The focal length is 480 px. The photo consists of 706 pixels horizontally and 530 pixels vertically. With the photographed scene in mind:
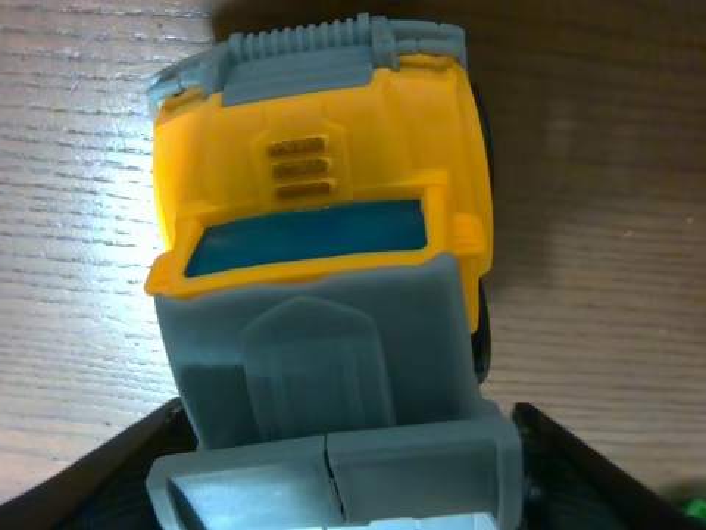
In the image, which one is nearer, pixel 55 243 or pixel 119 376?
pixel 55 243

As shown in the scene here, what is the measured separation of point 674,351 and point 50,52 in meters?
0.19

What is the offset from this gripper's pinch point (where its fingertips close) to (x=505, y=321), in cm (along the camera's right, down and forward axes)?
(4.8, -1.7, 5.1)

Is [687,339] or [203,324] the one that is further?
[687,339]

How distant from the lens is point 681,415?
172mm

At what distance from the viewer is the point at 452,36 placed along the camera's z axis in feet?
0.26

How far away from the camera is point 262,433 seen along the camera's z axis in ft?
0.23

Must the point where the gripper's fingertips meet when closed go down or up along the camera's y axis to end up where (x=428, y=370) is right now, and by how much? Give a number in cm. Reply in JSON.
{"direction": "up", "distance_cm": 2.0}

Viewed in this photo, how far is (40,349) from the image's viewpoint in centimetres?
14.9

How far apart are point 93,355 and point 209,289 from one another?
110mm

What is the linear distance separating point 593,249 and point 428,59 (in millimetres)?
83

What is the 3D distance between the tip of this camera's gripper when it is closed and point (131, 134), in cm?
8.5

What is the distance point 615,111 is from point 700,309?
0.245 feet

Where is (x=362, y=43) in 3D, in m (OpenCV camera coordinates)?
(0.002, -0.037, 0.079)

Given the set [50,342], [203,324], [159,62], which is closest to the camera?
[203,324]

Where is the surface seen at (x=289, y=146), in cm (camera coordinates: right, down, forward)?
(-0.9, -1.7, 7.0)

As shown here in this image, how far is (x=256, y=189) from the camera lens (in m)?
0.07

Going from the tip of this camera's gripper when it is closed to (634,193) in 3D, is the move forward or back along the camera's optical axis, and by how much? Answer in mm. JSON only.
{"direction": "forward", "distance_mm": 29}

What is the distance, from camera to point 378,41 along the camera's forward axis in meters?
0.08

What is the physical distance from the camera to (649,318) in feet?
0.48

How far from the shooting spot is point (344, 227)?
0.07 meters

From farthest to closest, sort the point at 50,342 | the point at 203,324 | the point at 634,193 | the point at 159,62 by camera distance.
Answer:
the point at 50,342 > the point at 634,193 > the point at 159,62 > the point at 203,324

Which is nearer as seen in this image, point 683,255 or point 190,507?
point 190,507

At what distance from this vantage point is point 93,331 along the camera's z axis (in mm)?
145

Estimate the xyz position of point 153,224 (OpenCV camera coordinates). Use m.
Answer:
(-0.053, -0.011, 0.125)

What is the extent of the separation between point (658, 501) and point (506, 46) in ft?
0.29

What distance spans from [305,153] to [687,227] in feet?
0.38
